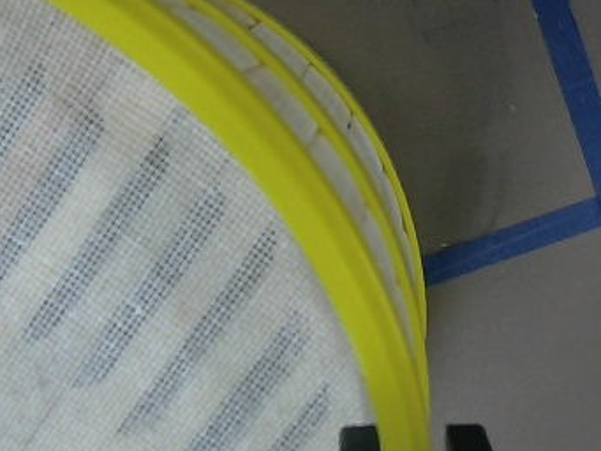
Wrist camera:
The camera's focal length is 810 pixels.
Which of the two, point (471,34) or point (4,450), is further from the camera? Point (471,34).
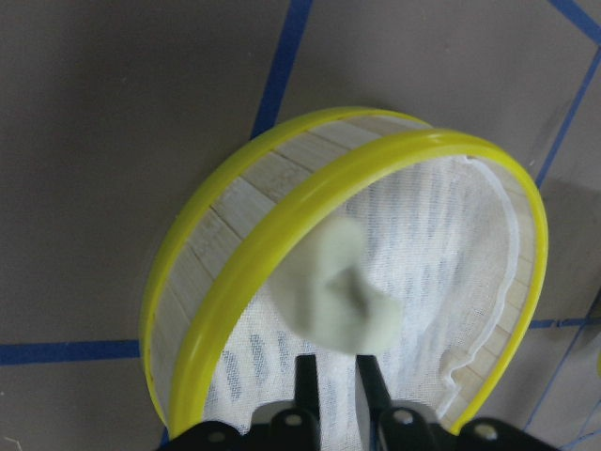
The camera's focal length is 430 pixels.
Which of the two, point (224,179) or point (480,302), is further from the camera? Point (480,302).
